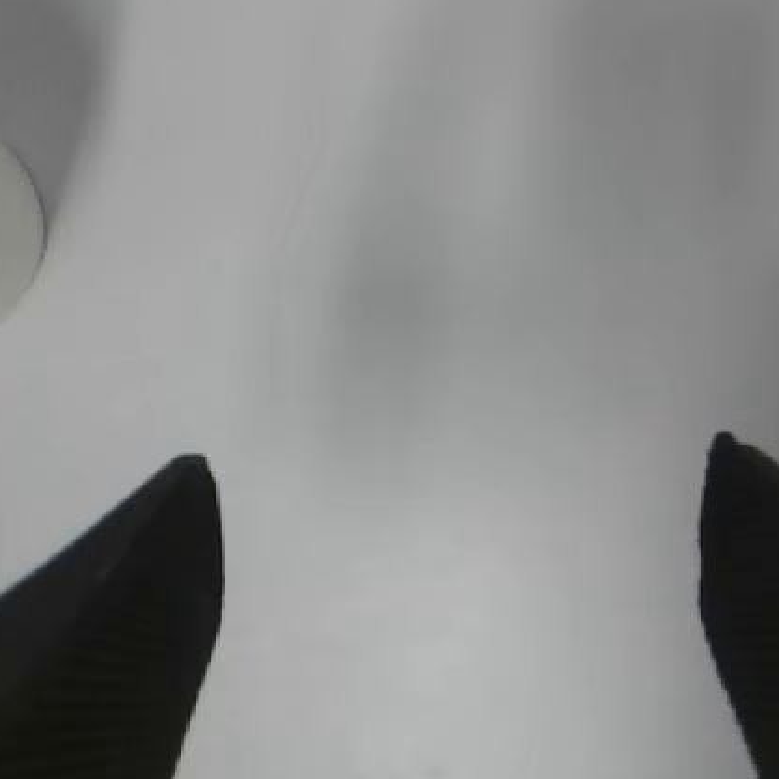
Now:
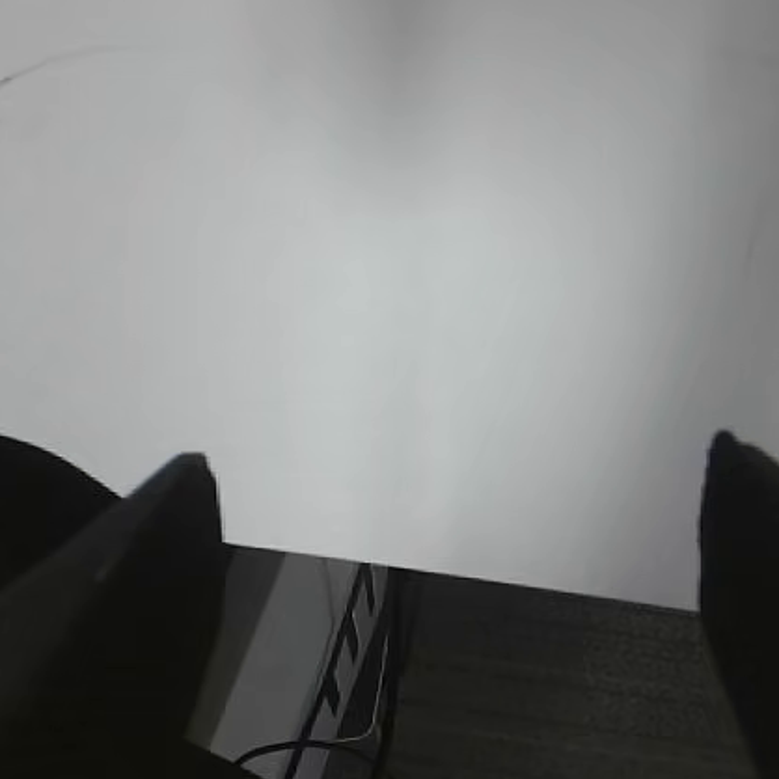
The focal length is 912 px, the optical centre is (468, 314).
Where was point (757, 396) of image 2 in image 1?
out of view
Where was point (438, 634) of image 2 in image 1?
out of view
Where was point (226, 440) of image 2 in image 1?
out of view
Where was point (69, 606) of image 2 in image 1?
on the gripper
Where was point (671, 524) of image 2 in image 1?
out of view
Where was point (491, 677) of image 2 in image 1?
out of view
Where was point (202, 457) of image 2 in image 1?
on the gripper
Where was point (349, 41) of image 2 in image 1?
out of view
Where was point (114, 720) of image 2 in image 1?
on the gripper
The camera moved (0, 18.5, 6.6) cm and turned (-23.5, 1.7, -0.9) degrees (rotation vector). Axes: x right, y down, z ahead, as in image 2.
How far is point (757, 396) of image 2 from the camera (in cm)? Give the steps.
Same point in image 1: out of view, so can't triangulate
Depth by eye ≈ 23.2 cm
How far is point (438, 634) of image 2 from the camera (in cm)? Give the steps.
Same point in image 1: out of view, so can't triangulate
Depth by eye ≈ 126.3 cm
